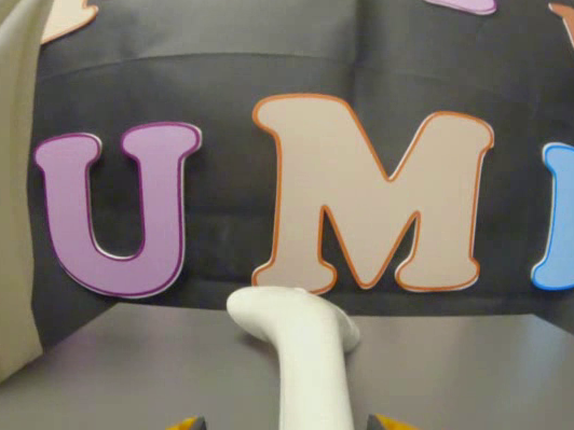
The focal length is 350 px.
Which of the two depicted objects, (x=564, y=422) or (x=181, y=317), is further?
(x=181, y=317)

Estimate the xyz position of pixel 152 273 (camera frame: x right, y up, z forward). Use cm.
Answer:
(-21.9, -10.2, 54.0)

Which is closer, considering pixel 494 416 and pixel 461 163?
pixel 494 416

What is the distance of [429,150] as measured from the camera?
51.6 centimetres

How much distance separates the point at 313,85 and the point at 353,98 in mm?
64

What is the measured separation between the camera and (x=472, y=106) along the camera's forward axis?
1.690ft

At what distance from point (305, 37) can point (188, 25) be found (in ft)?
0.65

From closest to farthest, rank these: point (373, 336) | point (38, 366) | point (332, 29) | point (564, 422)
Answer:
point (564, 422), point (38, 366), point (373, 336), point (332, 29)

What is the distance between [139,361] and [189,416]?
0.294ft

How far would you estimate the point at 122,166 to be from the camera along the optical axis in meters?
0.52

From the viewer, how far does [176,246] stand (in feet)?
1.75

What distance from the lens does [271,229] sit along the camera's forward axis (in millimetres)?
529

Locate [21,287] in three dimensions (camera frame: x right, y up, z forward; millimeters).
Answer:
(-207, -51, 212)

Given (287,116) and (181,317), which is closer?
(181,317)

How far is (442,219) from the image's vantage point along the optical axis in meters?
0.52

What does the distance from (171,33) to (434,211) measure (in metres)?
0.55

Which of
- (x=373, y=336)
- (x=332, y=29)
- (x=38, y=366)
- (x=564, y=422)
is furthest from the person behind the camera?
(x=332, y=29)

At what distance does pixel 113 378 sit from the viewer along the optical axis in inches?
7.76

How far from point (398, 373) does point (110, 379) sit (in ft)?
0.68

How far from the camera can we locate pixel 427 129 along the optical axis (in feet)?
1.69

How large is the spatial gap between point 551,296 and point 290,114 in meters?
0.60

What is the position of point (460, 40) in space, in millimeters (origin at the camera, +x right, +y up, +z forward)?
(303, 386, 514)

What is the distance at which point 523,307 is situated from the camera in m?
0.53
